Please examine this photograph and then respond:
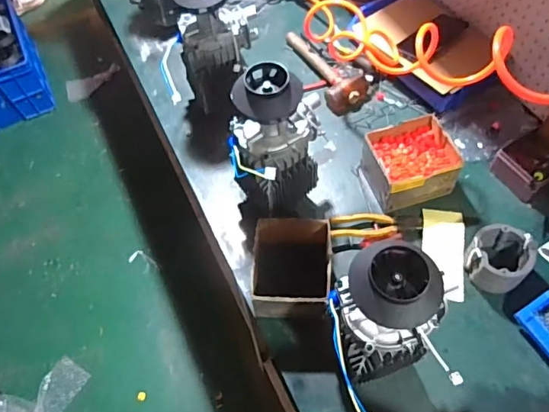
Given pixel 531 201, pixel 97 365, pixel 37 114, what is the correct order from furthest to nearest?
pixel 37 114 → pixel 97 365 → pixel 531 201

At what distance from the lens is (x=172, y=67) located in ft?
3.751

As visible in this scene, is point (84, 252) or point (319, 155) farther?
point (84, 252)

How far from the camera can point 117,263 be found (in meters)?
1.709

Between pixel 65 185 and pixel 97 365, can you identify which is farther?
pixel 65 185

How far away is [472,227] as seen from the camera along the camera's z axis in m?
0.939

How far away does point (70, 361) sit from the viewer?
1.531 meters

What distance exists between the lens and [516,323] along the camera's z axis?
840 millimetres

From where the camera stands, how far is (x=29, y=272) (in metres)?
1.701

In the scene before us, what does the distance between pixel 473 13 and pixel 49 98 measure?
5.888 feet

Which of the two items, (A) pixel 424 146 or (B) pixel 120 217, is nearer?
(A) pixel 424 146

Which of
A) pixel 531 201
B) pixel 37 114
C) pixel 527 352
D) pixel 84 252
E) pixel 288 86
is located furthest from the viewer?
pixel 37 114

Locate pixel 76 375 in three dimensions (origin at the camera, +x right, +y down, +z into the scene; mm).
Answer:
(-629, 539, 1504)

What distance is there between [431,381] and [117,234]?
4.267 ft

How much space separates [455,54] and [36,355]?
154.4 cm

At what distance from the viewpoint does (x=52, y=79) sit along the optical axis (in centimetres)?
224.0

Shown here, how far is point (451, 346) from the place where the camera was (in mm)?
817

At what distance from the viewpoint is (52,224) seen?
5.961 ft

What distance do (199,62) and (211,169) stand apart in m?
0.227

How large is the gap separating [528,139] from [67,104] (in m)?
1.895

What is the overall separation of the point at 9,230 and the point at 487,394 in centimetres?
171.5

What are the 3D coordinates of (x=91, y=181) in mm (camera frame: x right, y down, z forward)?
(-732, -99, 1880)

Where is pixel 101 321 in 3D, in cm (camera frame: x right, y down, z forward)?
(-58.9, 39.2, 160.5)
